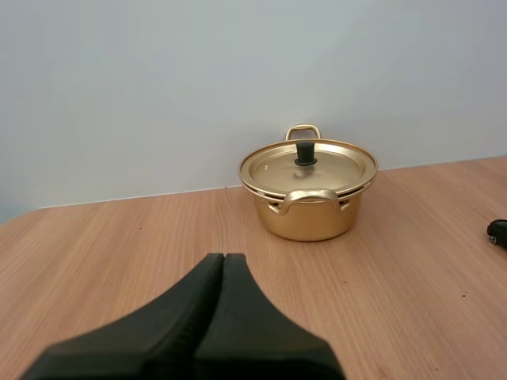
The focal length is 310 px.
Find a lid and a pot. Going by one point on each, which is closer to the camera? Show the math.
Lid: at (289, 165), depth ≈ 38.2 cm
Pot: at (309, 203), depth ≈ 31.2 cm
Depths: 31.2 < 38.2
Closer to the camera: pot
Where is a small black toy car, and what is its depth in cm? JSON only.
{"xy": [495, 229], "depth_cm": 33.0}
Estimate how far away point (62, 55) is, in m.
0.399
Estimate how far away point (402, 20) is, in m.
0.413
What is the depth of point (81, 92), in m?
0.423
